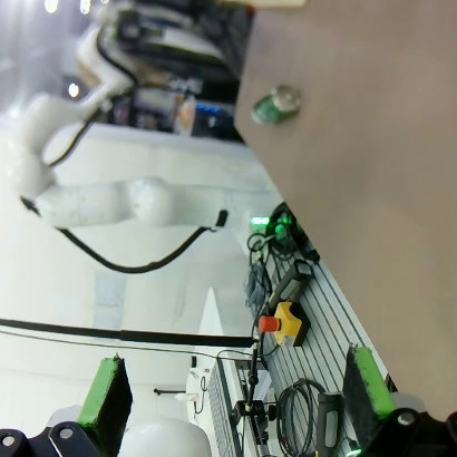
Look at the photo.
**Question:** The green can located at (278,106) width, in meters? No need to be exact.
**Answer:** 0.06 m

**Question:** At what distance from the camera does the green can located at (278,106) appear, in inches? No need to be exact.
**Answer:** 27 in

